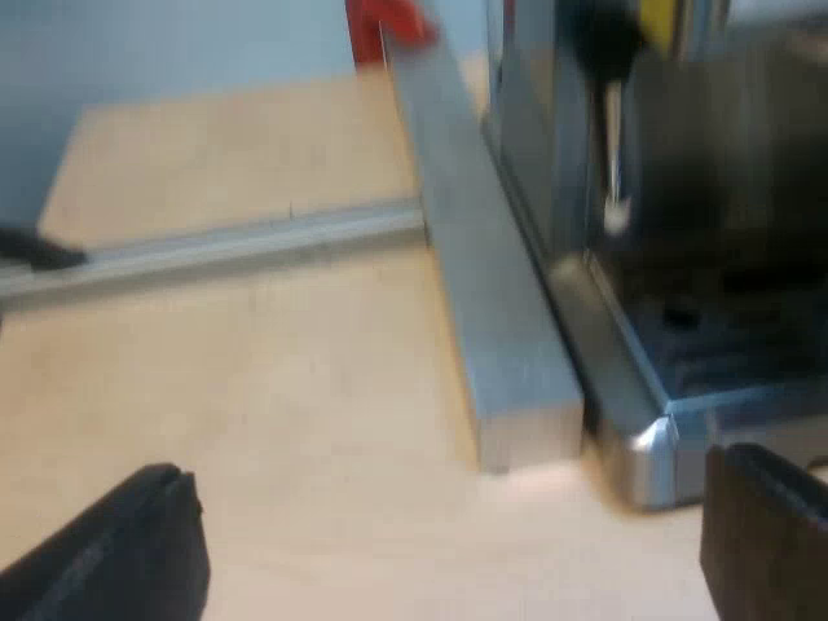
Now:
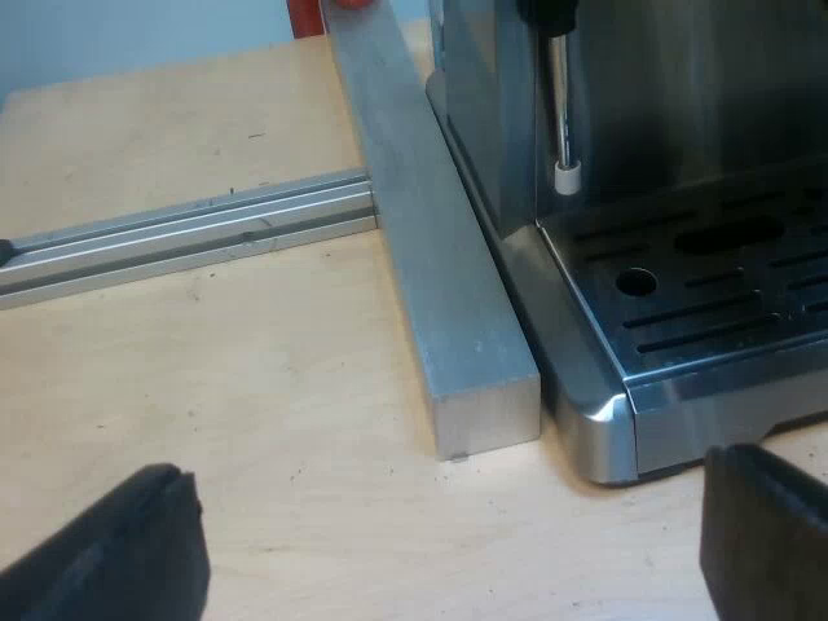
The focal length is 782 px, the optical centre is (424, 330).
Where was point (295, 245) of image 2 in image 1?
[349, 264]
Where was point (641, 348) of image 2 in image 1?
[683, 378]
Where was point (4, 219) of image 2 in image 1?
[75, 226]
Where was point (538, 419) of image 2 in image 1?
[580, 440]
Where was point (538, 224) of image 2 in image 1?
[587, 255]
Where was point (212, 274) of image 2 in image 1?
[271, 288]
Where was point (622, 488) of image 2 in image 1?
[661, 511]
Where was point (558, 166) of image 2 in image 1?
[608, 202]
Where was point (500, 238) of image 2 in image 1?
[548, 266]
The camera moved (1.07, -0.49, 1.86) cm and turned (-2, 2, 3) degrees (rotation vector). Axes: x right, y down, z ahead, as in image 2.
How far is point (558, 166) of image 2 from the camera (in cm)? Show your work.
Match in image 1: (608, 202)
Lens distortion: small
Corrected for the turn = (608, 202) rotated by (2, -2, -3) degrees = (573, 166)
Parallax in x = 573 - 558 = 15 px
Pixels from centre = 573 - 424 = 149 px
Depth = (focal length × move right - pixels from centre × move ahead) / parallax = (782 × 1.07 - 149 × 1.86) / 15 = (836.74 - 277.14) / 15 = 559.6 / 15 = 37.3 cm
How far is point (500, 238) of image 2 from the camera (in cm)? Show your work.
Match in image 1: (548, 266)
Lens distortion: small
Corrected for the turn = (548, 266) rotated by (2, -2, -3) degrees = (516, 233)
Parallax in x = 516 - 500 = 16 px
Pixels from centre = 516 - 424 = 92 px
Depth = (focal length × move right - pixels from centre × move ahead) / parallax = (782 × 1.07 - 92 × 1.86) / 16 = (836.74 - 171.12) / 16 = 665.62 / 16 = 41.6 cm
